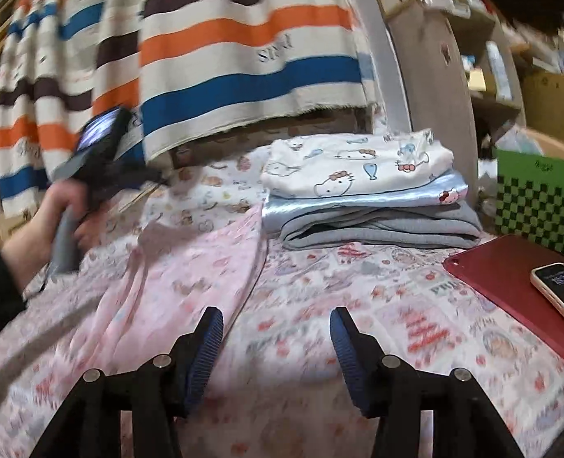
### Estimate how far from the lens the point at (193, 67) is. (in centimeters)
39.8

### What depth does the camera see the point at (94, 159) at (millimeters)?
199

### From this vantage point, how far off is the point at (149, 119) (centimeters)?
38.3

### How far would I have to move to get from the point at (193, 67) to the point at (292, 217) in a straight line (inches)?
14.0

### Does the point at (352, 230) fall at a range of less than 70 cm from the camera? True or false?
true

